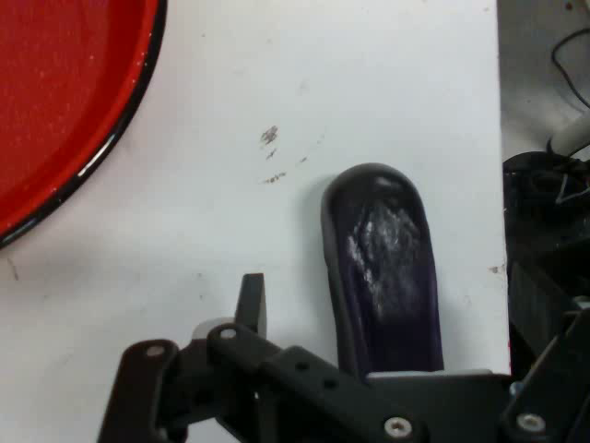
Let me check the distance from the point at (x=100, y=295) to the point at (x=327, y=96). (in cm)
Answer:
Best guess: 13.7 cm.
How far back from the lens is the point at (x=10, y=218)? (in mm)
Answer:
Its depth is about 203 mm.
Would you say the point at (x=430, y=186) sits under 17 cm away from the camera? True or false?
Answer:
false
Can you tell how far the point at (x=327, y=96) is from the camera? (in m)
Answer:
Close to 0.266 m.
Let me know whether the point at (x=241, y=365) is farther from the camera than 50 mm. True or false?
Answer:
true
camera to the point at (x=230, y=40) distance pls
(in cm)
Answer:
Estimated at 26.8 cm.
